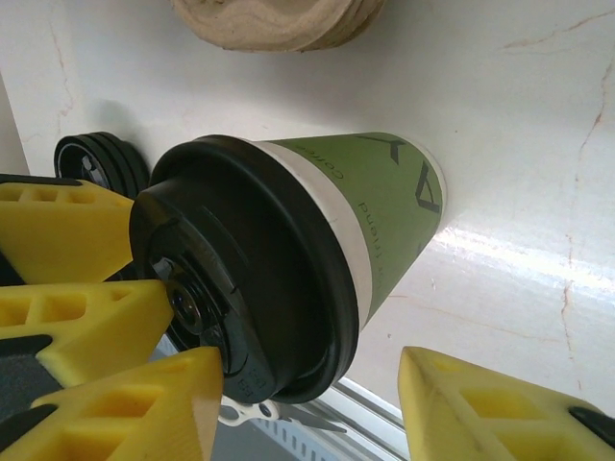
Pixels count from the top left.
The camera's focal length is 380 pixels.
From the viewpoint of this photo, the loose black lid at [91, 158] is 33.2 centimeters away.
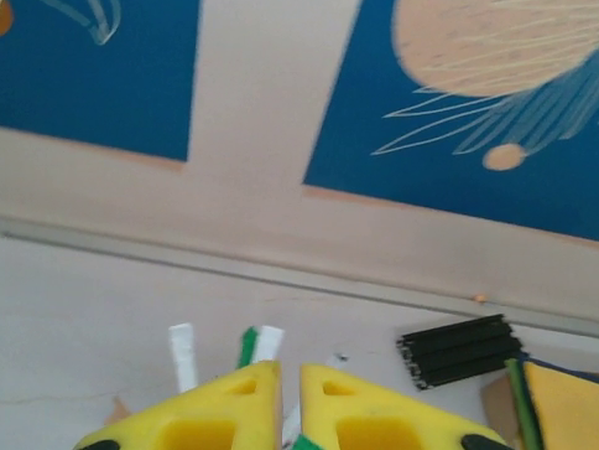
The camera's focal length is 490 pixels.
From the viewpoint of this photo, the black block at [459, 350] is 57.0 centimeters away.
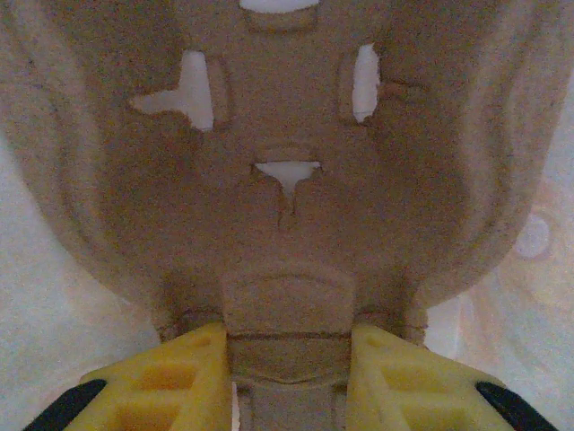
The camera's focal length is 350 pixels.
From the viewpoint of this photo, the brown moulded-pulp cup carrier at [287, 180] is 10.4 centimeters away.
